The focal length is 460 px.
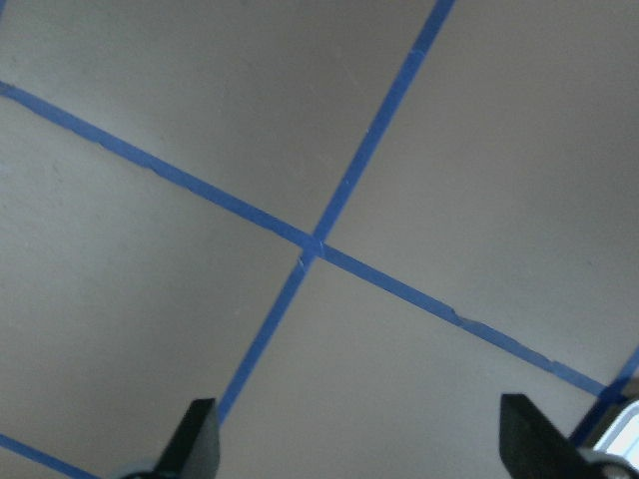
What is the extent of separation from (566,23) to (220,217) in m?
0.244

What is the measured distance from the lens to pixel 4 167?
299 mm

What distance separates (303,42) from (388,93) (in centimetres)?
6.0

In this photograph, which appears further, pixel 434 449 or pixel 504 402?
pixel 434 449

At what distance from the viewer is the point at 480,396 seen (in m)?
0.332

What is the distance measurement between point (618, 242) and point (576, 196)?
0.044m

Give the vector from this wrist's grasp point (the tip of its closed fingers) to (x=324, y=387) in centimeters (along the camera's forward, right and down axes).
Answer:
(17.1, -0.9, 4.8)

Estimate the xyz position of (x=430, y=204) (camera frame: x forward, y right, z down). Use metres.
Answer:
(0.301, 0.071, -0.023)

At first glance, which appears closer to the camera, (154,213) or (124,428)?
(154,213)

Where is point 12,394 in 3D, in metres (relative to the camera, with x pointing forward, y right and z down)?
(0.336, -0.225, 0.113)

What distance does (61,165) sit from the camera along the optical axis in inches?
11.76

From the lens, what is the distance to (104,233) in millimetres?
308

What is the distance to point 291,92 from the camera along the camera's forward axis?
28.7cm

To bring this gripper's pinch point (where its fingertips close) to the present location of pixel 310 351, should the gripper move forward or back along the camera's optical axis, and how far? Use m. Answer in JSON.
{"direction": "forward", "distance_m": 0.165}

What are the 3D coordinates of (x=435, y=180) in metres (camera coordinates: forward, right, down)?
(0.298, 0.073, -0.038)

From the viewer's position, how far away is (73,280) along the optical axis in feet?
1.035

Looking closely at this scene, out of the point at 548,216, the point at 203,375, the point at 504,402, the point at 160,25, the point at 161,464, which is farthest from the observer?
the point at 203,375

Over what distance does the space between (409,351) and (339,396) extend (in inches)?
2.36

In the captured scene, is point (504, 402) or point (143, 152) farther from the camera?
point (143, 152)

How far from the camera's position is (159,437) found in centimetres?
34.2

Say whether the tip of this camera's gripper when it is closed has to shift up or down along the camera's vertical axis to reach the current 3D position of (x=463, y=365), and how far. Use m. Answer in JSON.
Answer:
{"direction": "down", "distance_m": 0.031}

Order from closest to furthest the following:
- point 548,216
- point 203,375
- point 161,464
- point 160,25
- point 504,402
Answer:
point 161,464
point 504,402
point 160,25
point 548,216
point 203,375

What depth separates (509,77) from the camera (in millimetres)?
283

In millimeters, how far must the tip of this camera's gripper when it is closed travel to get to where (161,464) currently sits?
71

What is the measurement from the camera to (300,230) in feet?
1.004

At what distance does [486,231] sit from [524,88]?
91 millimetres

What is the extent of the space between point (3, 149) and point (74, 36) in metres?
0.086
